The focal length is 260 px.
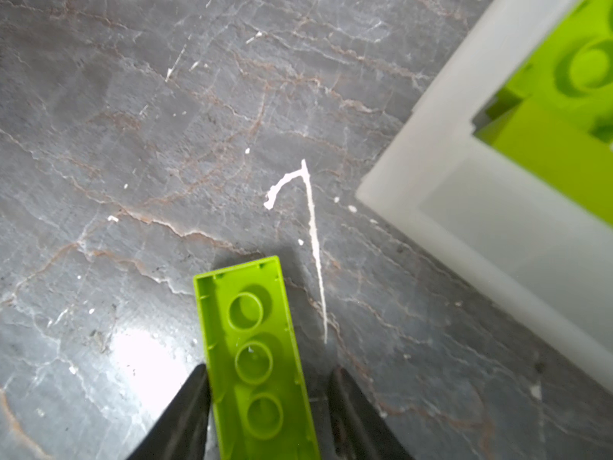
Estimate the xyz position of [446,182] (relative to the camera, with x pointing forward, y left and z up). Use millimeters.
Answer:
(71, -35, 11)

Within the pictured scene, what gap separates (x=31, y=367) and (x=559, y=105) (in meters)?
0.204

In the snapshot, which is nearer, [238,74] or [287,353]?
[287,353]

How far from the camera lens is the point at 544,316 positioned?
7.6 centimetres

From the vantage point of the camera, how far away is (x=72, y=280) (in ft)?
0.319

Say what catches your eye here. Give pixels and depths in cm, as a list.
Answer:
- brick (257, 358): 8.5 cm

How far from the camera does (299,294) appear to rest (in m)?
0.103

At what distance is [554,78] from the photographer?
86mm

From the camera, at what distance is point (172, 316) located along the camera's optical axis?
0.323 feet

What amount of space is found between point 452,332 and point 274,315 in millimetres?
68

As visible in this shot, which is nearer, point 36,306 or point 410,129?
point 410,129

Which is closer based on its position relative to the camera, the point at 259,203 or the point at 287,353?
the point at 287,353

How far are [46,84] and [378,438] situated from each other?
18.8 centimetres

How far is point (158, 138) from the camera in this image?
109mm

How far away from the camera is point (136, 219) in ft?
0.338

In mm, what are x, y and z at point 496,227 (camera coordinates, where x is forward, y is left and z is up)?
(72, -47, 1)

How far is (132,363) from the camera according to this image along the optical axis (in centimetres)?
9.4

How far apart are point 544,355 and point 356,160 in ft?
0.318
